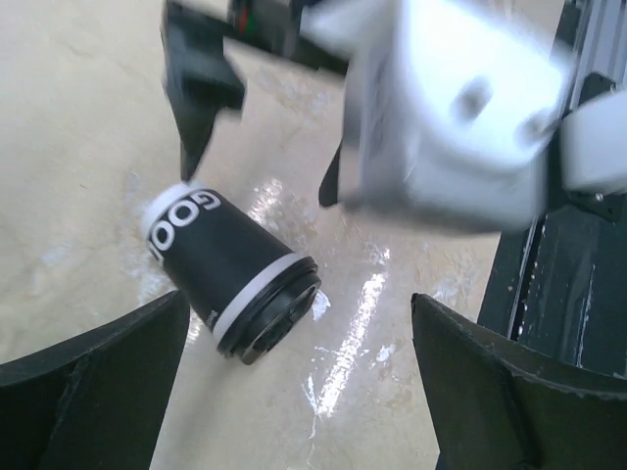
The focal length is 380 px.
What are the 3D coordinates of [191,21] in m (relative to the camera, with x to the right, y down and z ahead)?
(-0.046, -0.078, 0.135)

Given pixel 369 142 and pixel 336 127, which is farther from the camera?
pixel 336 127

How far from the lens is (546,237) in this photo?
39.5 cm

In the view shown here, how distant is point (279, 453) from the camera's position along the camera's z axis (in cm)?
28.5

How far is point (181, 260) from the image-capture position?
0.821 ft

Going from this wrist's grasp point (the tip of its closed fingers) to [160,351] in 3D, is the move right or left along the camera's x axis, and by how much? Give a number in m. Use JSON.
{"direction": "left", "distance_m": 0.042}

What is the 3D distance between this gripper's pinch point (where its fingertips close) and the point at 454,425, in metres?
0.069

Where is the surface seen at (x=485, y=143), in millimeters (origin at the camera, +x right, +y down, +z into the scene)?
(32, -18, 74)

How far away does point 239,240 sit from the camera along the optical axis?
0.253 meters

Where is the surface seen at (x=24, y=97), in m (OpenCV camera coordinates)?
(-0.254, -0.121, 0.326)

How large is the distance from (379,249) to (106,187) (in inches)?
9.56

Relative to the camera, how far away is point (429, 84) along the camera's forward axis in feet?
0.243

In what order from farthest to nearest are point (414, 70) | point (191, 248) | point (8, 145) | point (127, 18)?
point (127, 18)
point (8, 145)
point (191, 248)
point (414, 70)

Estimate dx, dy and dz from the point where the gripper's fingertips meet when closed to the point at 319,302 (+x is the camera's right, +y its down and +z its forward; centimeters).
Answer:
(0.8, 3.0, 17.9)

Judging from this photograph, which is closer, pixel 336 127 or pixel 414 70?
pixel 414 70

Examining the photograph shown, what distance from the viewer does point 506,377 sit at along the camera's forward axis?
0.246 ft

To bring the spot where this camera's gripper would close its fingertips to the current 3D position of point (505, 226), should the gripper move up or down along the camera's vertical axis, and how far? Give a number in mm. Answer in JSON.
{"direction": "up", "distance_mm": 27}

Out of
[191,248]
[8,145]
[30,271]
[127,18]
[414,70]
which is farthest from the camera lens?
[127,18]

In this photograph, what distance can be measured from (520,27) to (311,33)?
0.519m

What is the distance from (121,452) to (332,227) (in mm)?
270

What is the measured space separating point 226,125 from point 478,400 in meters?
0.331

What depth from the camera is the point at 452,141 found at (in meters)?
0.073

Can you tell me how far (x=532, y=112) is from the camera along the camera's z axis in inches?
3.13

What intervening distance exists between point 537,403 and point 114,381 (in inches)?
3.61

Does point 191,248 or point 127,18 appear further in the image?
point 127,18

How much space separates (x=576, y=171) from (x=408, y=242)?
275 mm

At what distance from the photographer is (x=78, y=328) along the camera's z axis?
0.282 meters
